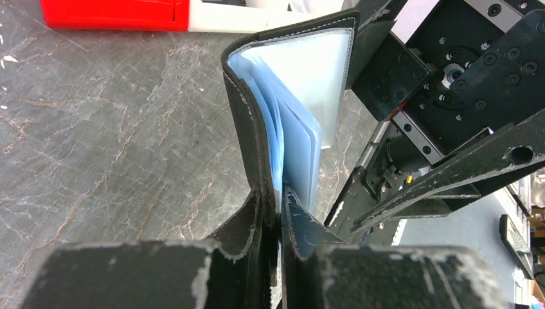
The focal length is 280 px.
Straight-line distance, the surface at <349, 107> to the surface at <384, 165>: eleven centimetres.
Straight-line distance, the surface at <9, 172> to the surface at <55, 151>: three centimetres.
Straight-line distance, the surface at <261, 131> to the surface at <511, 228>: eighty-one centimetres.
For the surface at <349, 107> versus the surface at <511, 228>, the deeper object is the surface at <511, 228>.
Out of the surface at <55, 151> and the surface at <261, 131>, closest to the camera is the surface at <261, 131>.
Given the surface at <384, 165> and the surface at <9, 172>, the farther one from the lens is the surface at <384, 165>.
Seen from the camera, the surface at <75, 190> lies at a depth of twenty-two centimetres.
